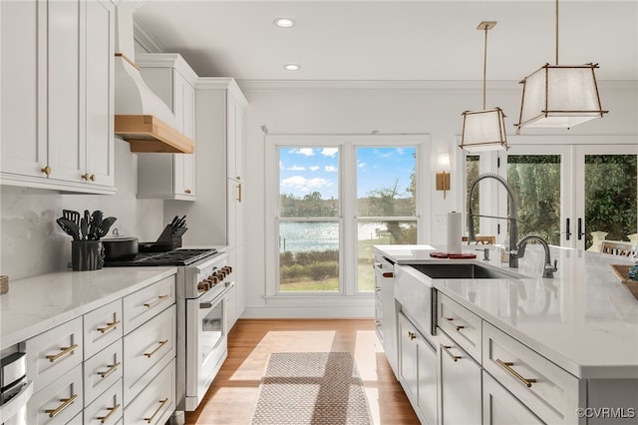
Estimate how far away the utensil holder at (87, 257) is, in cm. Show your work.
Endpoints: (71, 255), (103, 255)
Actual size ≈ 17.0 cm
Apparent size = 103 − 71 = 32 px
Focal length ≈ 420 px
Distance from the camera = focal length × actual size / apparent size = 420 × 17.0 / 32 = 223.1 cm
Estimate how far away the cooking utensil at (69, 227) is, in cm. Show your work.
Endpoints: (57, 218), (79, 239)
Actual size ≈ 15.8 cm
Apparent size = √((79 − 57)² + (239 − 218)²) = 30 px
Distance from the camera = focal length × actual size / apparent size = 420 × 15.8 / 30 = 221.2 cm
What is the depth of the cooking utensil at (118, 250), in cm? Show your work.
Endpoints: (103, 249), (138, 247)
Actual size ≈ 20.7 cm
Apparent size = √((138 − 103)² + (249 − 247)²) = 35 px
Distance from the camera = focal length × actual size / apparent size = 420 × 20.7 / 35 = 248.4 cm
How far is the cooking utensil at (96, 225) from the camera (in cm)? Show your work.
Endpoints: (97, 210), (94, 240)
Actual size ≈ 16.5 cm
Apparent size = √((97 − 94)² + (240 − 210)²) = 30 px
Distance from the camera = focal length × actual size / apparent size = 420 × 16.5 / 30 = 231.0 cm
